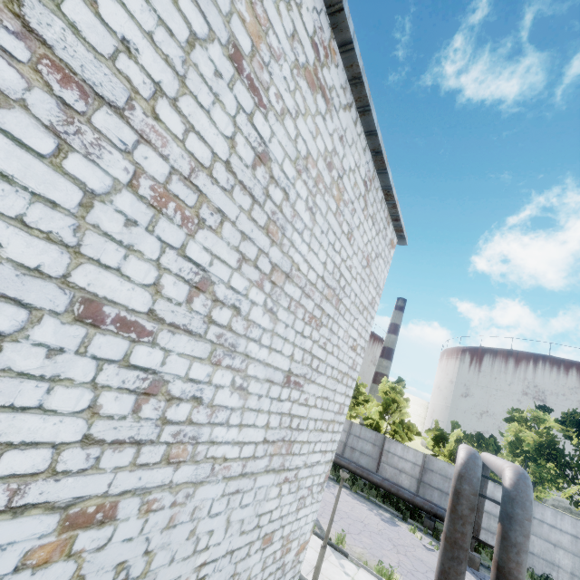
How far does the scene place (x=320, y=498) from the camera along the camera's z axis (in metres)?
7.89

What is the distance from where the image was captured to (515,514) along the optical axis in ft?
21.5

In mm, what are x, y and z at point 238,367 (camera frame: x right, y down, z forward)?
(-763, 1155, 4324)

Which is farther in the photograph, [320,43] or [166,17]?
[320,43]

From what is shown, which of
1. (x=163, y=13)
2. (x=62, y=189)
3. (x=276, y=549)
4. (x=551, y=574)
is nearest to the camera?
(x=62, y=189)

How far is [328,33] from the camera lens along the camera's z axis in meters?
4.90

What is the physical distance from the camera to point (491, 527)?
60.0 ft

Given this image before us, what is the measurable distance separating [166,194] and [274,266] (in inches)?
80.6

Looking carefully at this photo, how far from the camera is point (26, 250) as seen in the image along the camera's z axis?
217 cm

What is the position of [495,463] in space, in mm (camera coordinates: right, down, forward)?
(6580, 5564, 9297)

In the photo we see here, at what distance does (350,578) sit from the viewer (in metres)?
9.74

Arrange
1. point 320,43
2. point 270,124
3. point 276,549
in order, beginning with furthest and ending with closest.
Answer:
point 276,549 > point 320,43 > point 270,124

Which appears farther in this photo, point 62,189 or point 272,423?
point 272,423

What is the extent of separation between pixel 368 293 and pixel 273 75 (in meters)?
6.03

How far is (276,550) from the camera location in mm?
6246

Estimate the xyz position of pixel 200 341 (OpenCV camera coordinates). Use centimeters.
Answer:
(-113, 65, 366)

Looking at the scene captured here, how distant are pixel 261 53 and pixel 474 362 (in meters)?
94.1

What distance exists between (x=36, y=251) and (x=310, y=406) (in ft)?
18.8

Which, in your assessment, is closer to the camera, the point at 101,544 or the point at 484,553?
the point at 101,544

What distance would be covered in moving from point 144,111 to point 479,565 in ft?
71.4

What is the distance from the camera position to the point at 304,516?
23.7ft

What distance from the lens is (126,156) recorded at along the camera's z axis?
2.63 meters

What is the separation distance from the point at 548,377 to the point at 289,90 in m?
88.9
